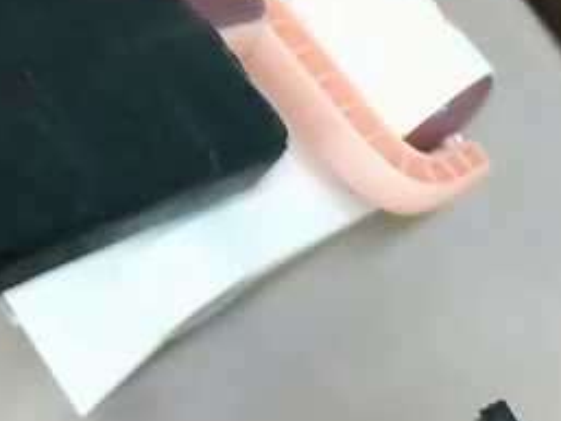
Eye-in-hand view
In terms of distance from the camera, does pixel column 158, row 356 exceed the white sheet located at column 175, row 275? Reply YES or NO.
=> YES.
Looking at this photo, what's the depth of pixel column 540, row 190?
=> I'd say 244 millimeters.
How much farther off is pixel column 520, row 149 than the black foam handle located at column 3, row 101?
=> By about 130 millimeters.
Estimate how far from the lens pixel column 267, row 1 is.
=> The camera is 196 millimeters from pixel column 267, row 1.
